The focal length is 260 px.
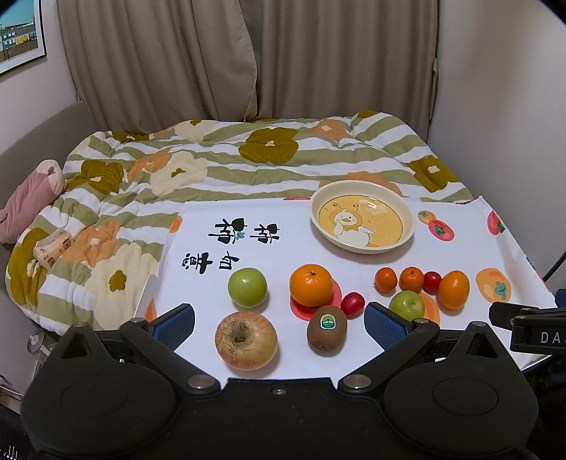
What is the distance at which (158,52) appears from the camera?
100.6 centimetres

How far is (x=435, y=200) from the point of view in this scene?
791 mm

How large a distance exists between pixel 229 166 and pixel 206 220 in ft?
1.814

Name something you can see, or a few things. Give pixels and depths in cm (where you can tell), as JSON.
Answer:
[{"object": "cream duck plate", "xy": [361, 217], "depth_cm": 48.0}, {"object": "flowered quilt", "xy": [219, 166], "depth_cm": 95.5}, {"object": "pink pillow", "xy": [28, 198]}, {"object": "red-yellow apple", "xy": [246, 340], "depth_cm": 27.4}, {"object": "kiwi", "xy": [326, 328], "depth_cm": 29.8}, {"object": "white printed cloth", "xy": [300, 248], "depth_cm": 44.0}]

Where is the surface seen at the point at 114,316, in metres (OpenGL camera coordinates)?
(-0.437, -0.187, -0.585)

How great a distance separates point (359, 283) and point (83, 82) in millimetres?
1812

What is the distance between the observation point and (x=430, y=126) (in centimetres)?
127.9

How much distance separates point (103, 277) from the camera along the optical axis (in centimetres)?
64.1

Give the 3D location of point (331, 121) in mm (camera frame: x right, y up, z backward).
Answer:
(270, 631, -1216)

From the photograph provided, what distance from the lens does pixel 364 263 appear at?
40.9cm

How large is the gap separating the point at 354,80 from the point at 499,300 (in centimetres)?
132.5

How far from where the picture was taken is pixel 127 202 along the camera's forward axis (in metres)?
0.891

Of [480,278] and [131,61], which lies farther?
[131,61]

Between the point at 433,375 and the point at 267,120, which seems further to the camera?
the point at 267,120

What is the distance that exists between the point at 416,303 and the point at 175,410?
32.6cm

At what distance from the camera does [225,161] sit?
101.0 centimetres

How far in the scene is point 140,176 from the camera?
3.182 feet

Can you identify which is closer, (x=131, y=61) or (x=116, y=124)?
(x=131, y=61)
